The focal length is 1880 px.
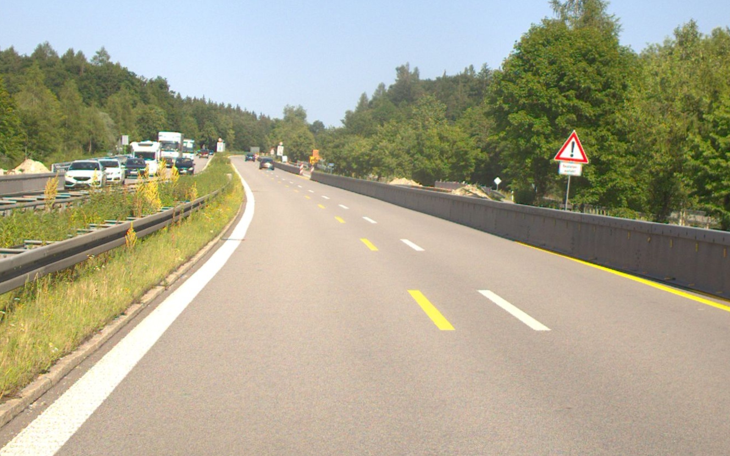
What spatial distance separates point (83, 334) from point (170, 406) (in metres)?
2.93

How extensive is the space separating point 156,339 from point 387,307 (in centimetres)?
451

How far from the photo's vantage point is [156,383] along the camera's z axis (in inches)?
529

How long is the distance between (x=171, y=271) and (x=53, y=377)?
10.4 m

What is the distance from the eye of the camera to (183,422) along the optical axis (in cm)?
1150

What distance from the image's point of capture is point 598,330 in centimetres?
1789

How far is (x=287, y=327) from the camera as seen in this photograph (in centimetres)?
1821

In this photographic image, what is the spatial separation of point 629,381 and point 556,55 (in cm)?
6579

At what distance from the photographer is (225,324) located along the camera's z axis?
1845 centimetres

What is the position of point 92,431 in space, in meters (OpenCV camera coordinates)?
(-1.59, 1.18, 11.04)

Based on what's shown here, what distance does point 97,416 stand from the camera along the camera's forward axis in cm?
1167

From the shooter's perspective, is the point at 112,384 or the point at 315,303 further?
the point at 315,303

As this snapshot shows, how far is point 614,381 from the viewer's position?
45.1ft

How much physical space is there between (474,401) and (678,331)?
587 cm

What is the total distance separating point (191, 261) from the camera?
2581 centimetres

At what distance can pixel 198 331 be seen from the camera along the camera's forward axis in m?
17.6

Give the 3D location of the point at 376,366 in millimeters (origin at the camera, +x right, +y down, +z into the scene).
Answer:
(89, 1071, 14728)

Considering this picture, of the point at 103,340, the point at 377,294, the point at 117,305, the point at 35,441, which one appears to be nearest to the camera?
the point at 35,441

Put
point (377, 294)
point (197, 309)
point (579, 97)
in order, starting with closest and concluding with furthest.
point (197, 309), point (377, 294), point (579, 97)

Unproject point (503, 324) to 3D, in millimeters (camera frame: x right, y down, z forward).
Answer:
(1373, 945, 18658)

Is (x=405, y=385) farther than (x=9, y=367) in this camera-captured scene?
Yes

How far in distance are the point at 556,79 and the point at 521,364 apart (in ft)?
210

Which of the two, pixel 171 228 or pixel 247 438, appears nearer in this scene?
pixel 247 438
